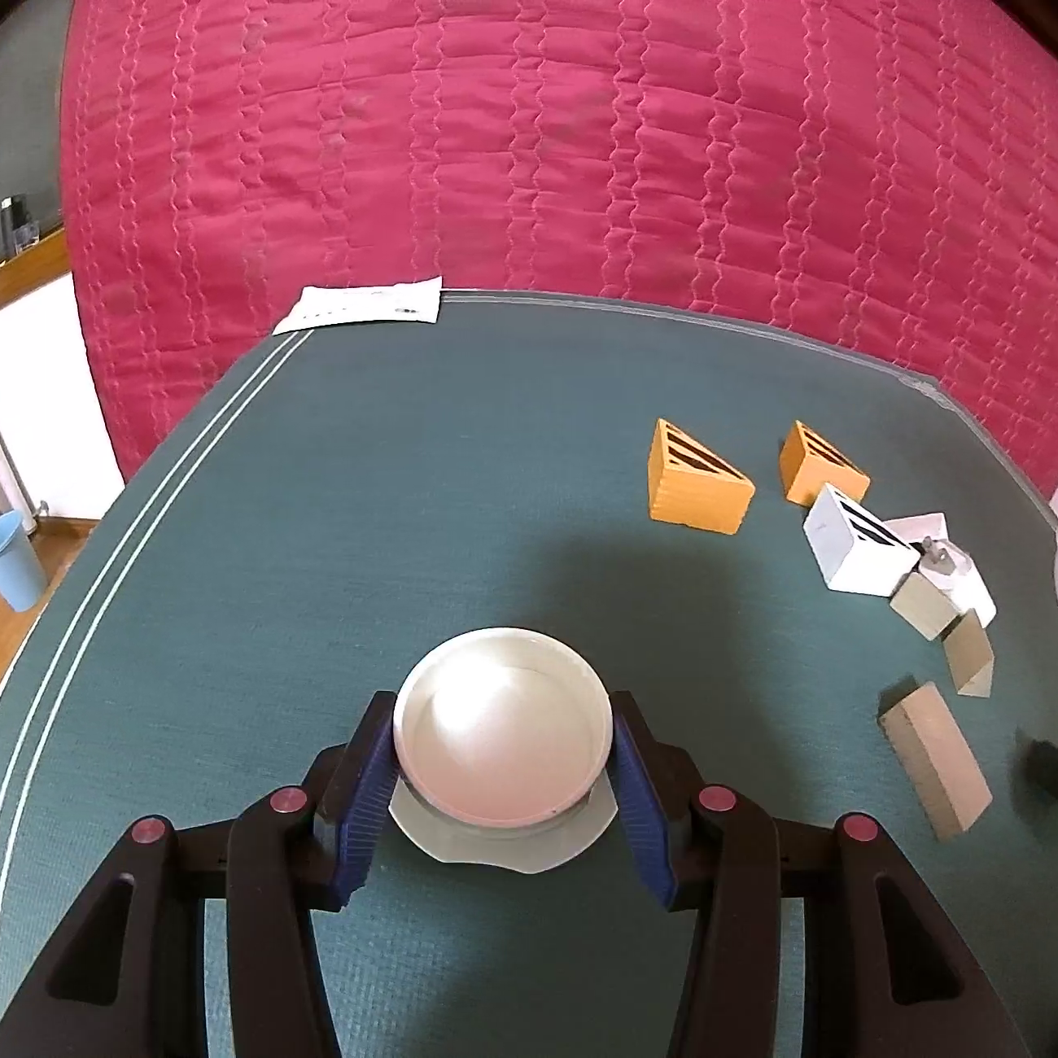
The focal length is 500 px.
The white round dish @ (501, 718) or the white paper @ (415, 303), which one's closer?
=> The white round dish
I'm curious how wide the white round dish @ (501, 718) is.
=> Roughly 4.6cm
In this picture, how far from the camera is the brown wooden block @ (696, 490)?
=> Roughly 19.8cm
